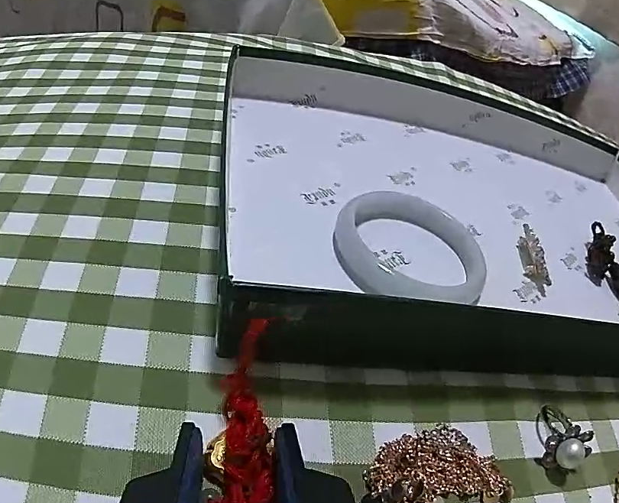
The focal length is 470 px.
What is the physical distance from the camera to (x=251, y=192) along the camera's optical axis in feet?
0.696

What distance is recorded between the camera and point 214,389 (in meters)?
0.136

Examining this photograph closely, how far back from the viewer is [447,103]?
12.29 inches

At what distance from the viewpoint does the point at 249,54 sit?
27.8cm

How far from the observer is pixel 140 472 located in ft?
0.362

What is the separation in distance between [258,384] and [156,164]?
0.422 ft

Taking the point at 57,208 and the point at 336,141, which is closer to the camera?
the point at 57,208

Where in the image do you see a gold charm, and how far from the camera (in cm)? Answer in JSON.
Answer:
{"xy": [243, 484], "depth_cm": 10.6}

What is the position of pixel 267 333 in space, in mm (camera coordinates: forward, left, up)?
(136, 12, -24)

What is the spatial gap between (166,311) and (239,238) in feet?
0.152

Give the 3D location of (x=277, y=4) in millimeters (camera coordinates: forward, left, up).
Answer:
(476, 26, 278)

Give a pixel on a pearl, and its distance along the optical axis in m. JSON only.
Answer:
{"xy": [564, 446], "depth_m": 0.135}

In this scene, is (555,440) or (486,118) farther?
(486,118)

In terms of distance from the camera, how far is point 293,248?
7.45 inches

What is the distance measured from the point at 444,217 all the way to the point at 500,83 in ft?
3.003

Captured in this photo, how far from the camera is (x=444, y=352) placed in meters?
0.152

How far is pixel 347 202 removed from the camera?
0.734ft

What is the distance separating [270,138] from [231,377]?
15.5cm
